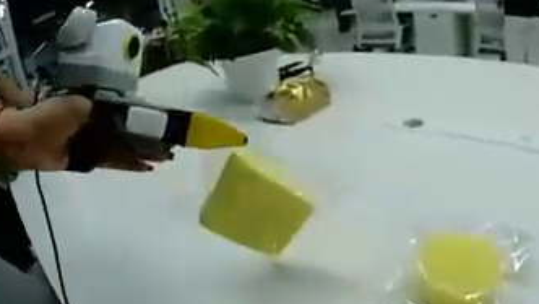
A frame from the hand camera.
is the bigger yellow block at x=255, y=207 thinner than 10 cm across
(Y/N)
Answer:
Y
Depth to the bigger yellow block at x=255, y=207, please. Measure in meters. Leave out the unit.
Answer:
0.285
